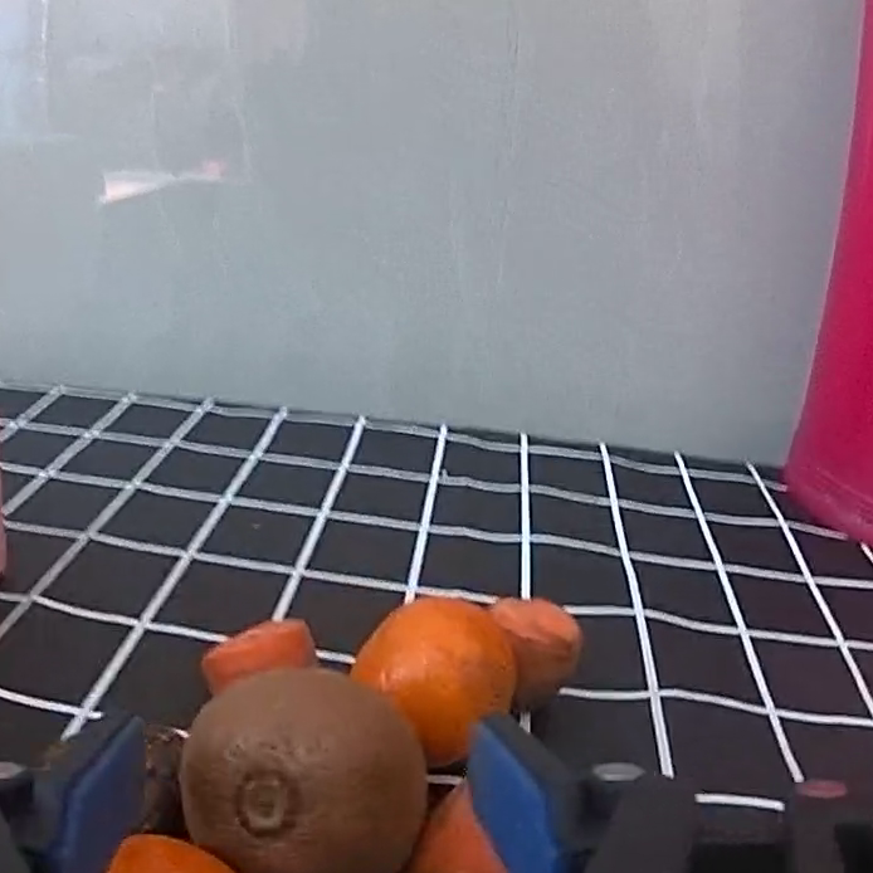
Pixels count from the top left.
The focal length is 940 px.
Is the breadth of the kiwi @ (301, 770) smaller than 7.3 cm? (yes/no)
Yes

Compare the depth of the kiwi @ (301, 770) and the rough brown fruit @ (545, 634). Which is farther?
The rough brown fruit

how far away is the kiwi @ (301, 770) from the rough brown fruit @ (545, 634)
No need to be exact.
4 in

